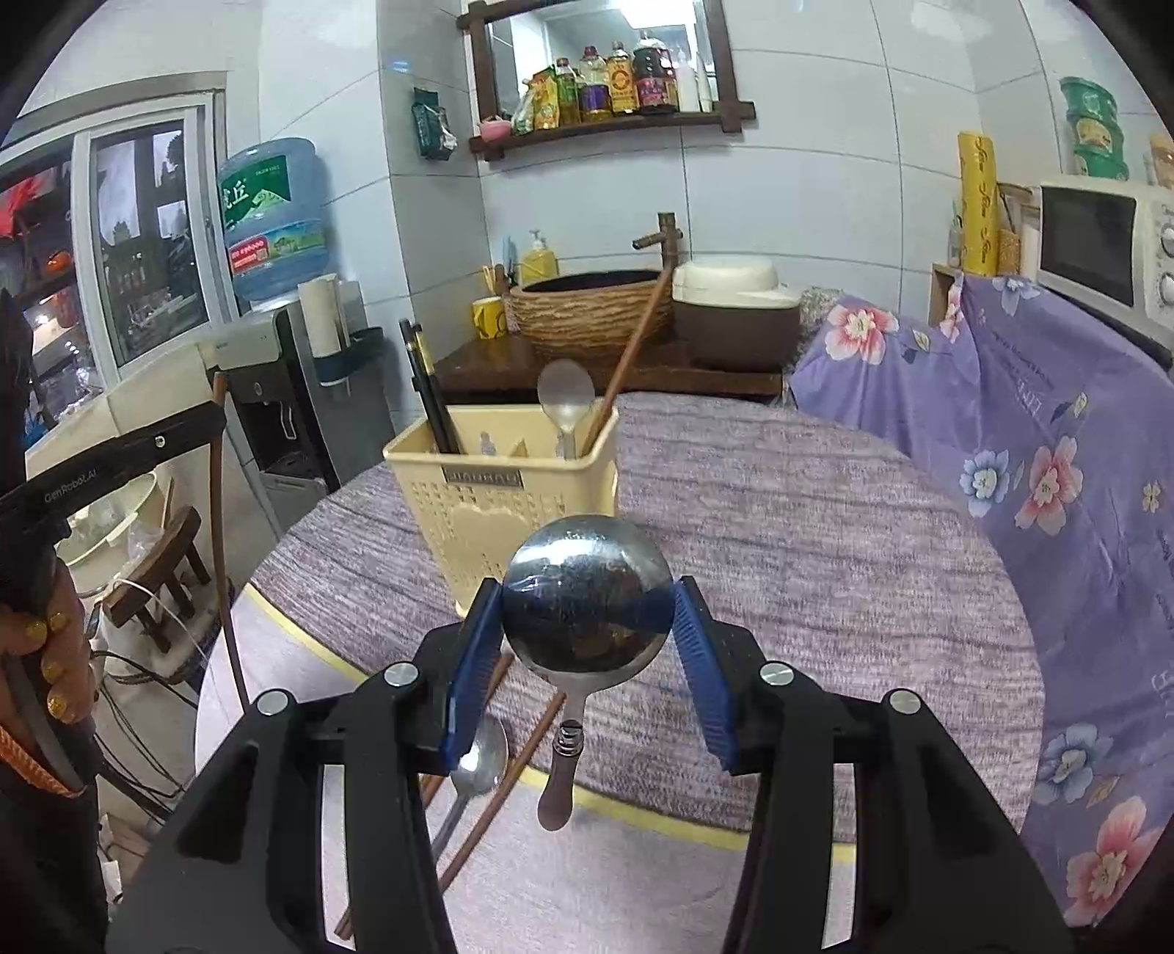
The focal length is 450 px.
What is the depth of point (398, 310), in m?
0.96
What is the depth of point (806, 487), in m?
0.43
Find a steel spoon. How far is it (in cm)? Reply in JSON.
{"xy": [564, 385], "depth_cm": 27.5}
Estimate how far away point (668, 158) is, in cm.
95.3
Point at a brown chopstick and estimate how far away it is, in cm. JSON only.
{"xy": [519, 763], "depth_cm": 23.1}
